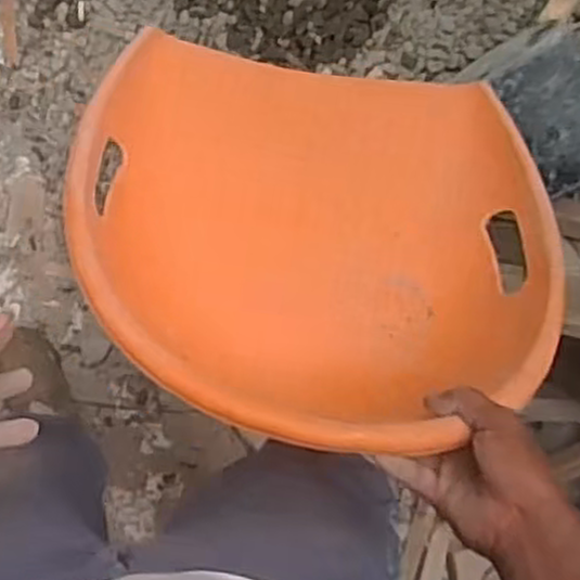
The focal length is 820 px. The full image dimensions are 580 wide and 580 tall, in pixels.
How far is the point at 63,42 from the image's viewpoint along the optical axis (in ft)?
4.319

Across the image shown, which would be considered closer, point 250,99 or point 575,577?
point 575,577

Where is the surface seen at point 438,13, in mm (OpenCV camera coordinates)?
(244, -457, 1343)

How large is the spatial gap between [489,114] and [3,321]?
50.5 centimetres

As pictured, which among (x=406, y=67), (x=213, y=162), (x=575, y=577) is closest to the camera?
(x=575, y=577)

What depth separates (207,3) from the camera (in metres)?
1.352

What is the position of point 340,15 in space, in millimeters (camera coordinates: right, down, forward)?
(84, -451, 1321)

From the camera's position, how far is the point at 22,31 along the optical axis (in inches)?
51.65

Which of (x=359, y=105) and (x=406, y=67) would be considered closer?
(x=359, y=105)

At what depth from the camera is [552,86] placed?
114.0cm

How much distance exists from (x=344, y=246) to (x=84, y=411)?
29.31 inches

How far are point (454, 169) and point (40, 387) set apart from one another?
0.783 metres

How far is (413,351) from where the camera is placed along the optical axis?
0.765m

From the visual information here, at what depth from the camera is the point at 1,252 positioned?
4.367 feet

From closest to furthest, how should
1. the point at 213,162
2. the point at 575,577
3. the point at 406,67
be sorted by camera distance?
the point at 575,577 < the point at 213,162 < the point at 406,67

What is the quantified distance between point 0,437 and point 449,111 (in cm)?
51.1

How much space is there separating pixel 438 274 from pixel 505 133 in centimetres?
15.1

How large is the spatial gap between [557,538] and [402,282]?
0.284 metres

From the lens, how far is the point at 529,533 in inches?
22.11

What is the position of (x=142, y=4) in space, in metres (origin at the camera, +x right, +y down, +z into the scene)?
(-0.246, -0.478, 1.316)

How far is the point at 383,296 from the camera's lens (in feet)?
2.546

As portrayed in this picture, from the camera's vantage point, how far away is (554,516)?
0.557m

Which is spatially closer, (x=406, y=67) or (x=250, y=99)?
(x=250, y=99)
